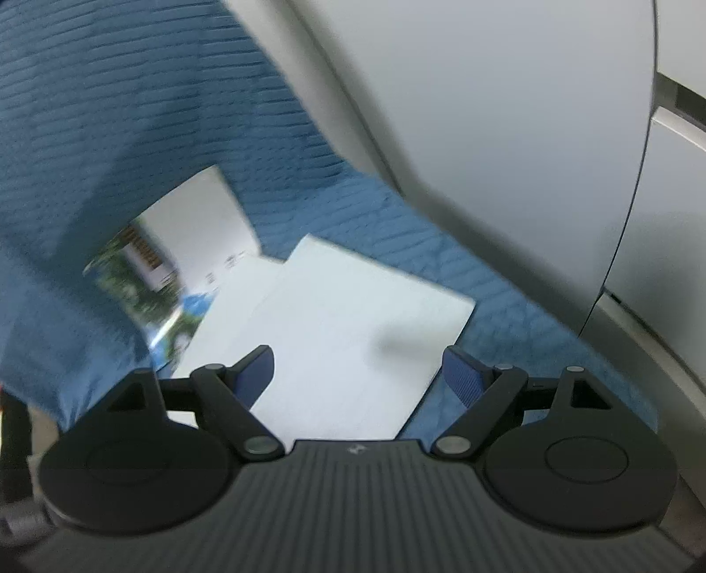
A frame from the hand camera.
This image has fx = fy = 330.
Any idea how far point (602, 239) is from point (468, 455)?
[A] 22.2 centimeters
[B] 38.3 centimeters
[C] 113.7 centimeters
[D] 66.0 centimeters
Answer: A
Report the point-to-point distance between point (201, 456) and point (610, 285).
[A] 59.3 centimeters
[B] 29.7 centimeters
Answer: B
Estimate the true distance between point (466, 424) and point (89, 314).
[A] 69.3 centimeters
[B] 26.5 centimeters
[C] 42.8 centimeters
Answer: C
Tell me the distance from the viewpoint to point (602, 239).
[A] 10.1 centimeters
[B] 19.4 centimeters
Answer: B
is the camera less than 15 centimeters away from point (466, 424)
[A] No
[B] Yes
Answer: B
